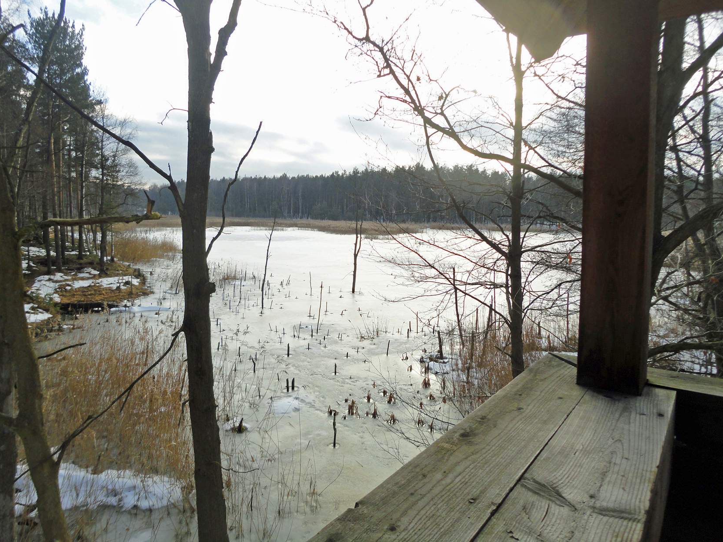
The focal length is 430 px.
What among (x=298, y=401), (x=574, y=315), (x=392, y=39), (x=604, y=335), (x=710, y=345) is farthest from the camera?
(x=574, y=315)

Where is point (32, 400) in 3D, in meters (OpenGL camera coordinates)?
(-1.10, -0.43, -1.41)

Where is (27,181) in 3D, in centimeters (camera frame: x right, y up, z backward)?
(-904, 243, -1137)

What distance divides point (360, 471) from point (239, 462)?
3.54 feet

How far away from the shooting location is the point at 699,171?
13.1 ft

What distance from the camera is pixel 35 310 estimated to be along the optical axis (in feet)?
27.9

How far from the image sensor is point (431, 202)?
15.2 ft

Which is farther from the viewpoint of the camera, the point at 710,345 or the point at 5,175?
the point at 710,345

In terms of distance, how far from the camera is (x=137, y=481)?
3.32 m

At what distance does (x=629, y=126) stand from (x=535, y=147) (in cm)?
340

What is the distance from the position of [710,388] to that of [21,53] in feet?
26.4

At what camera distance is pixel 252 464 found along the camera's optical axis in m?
3.79

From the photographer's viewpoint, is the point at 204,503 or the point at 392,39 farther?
the point at 392,39

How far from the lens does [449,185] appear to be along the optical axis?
4391mm

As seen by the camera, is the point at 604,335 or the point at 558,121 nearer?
the point at 604,335

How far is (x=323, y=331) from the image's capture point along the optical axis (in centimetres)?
862

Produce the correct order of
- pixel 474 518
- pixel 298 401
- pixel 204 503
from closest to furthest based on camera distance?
pixel 474 518, pixel 204 503, pixel 298 401

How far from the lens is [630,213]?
1.18 meters

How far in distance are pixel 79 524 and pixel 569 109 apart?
5.40 meters

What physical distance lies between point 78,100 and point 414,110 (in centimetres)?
1684

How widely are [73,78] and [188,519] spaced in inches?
722

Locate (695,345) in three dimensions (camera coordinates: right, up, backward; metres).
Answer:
(2.48, -0.55, -3.22)

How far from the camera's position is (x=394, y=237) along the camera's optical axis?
4.64m
